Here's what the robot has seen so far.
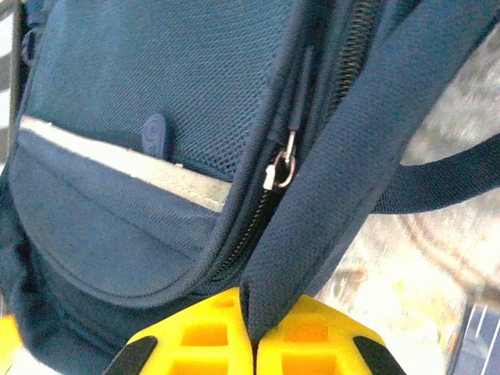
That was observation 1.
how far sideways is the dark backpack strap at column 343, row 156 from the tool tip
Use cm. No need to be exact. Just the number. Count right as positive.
+2

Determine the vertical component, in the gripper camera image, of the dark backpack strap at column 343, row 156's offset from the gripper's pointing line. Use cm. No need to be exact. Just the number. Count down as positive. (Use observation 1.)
-5

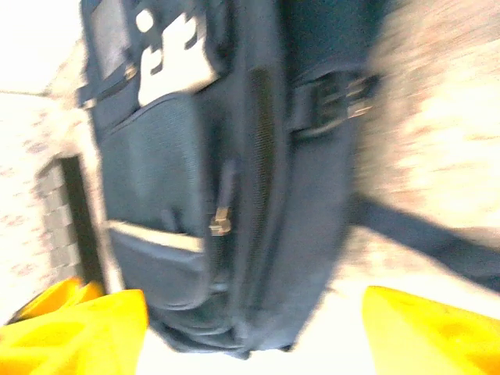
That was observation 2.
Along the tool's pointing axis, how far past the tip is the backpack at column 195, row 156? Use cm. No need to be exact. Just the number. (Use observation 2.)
14

